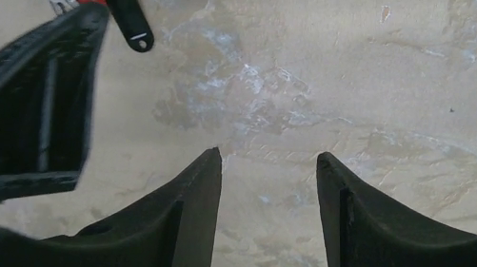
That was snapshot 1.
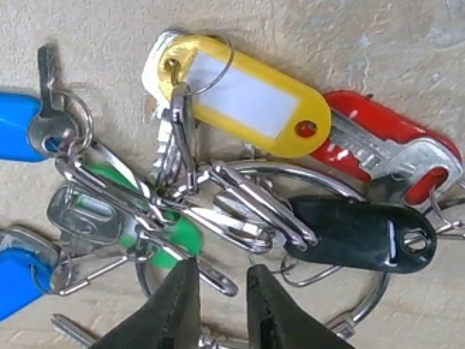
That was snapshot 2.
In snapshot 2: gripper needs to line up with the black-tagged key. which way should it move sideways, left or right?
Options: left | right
right
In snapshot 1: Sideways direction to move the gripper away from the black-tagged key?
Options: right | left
right
